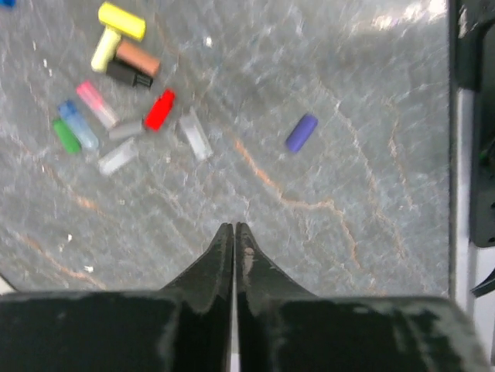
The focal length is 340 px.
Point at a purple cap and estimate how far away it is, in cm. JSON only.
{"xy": [307, 123], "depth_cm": 26.4}
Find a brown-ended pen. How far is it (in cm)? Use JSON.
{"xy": [130, 53], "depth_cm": 24.3}
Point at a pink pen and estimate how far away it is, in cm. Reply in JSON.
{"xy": [90, 97], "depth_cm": 26.6}
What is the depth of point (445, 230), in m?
0.314
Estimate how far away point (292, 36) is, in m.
0.235
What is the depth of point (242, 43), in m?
0.241
